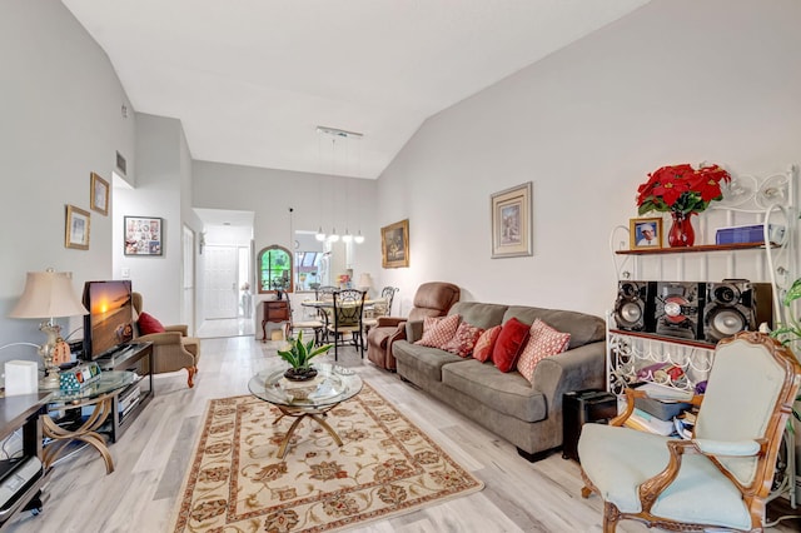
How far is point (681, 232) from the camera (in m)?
2.275
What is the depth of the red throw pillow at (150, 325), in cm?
405.9
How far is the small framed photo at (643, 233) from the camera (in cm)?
246.8
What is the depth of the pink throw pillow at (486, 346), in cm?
336.1
